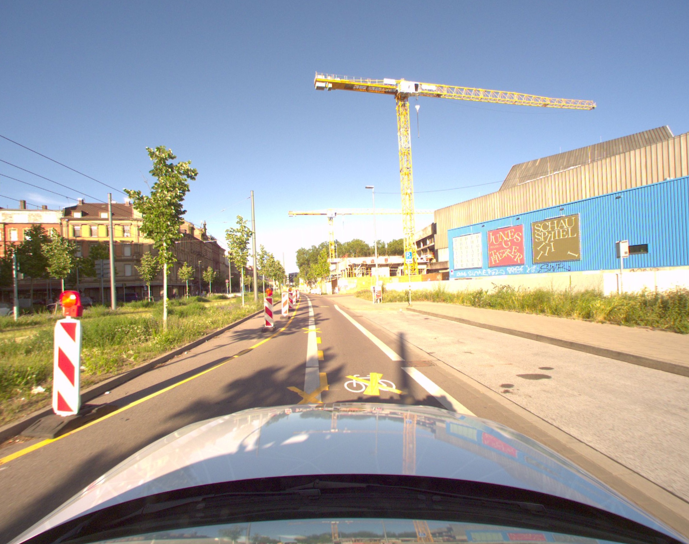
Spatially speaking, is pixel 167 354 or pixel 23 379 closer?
pixel 23 379

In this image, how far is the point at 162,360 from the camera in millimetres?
6324

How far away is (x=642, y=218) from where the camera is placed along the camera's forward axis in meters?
26.4

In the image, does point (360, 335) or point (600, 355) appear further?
point (360, 335)

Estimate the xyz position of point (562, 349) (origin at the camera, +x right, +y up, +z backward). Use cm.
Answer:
(452, -160, -653)

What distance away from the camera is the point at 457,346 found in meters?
7.38

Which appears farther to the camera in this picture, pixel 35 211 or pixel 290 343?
pixel 35 211

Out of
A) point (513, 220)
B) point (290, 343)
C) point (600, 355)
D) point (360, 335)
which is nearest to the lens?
point (600, 355)

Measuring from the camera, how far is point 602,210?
28787 millimetres

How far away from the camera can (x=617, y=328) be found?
24.8 ft

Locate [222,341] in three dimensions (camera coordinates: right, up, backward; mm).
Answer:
(-3445, -1948, -8581)

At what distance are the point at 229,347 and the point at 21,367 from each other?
3843mm

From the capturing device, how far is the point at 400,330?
33.9 feet

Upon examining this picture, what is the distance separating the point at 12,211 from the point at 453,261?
78344 mm

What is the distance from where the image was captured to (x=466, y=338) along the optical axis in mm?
8212

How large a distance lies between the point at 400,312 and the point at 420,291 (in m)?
7.89

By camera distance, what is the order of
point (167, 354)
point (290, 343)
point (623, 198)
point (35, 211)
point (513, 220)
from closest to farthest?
point (167, 354)
point (290, 343)
point (623, 198)
point (513, 220)
point (35, 211)

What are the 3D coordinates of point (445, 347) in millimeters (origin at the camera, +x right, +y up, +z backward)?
(2394, -1778, -7376)

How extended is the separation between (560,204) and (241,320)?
1288 inches

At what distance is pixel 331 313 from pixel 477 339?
33.8 feet

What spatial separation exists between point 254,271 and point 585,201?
3111 cm

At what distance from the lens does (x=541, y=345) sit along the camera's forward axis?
273 inches

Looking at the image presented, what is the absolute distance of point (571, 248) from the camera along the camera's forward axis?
3081cm
